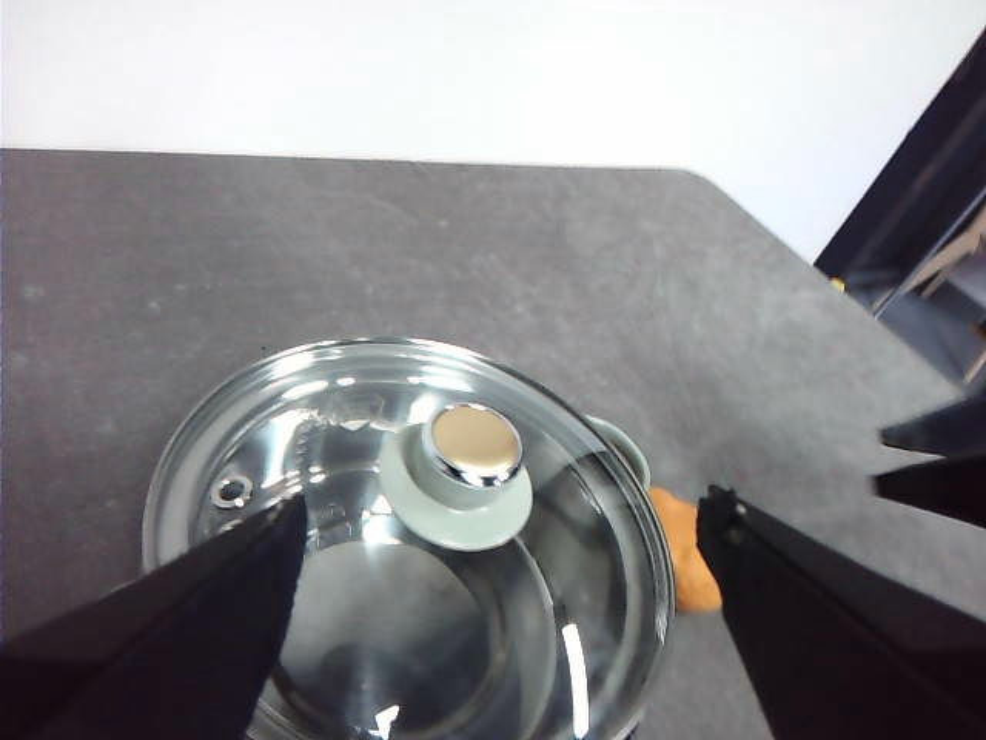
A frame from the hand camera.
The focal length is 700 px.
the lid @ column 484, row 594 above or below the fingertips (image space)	below
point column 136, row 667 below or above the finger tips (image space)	below
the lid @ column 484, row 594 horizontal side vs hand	left
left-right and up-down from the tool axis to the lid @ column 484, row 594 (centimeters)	1 left / 22 down
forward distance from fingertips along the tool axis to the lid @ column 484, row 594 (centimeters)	25
